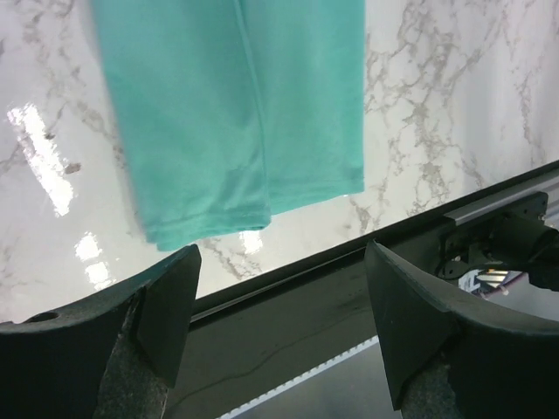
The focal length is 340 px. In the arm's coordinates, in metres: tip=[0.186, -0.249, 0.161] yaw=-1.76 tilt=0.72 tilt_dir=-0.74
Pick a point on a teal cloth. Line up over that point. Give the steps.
Teal cloth: pixel (238, 95)
Where the gripper would land: (205, 187)
Error right in the image ≈ 0.030 m
Error up in the image ≈ 0.072 m
Image right, in the arm's axes = (cos(yaw), sin(yaw)) = (cos(-1.76), sin(-1.76)) = (-0.188, -0.982)
Image up, in the arm's axes = (-sin(yaw), cos(yaw)) = (0.982, -0.188)
Move = error right × image right + error up × image up = 0.030 × (-0.188, -0.982) + 0.072 × (0.982, -0.188) = (0.065, -0.043) m
Goal = tip + move = (0.186, -0.249) + (0.065, -0.043) = (0.251, -0.292) m
Length of the move = √(0.065² + (-0.043)²) = 0.078 m
Lined up already (within 0.02 m)? 0.078 ≥ 0.02, so no
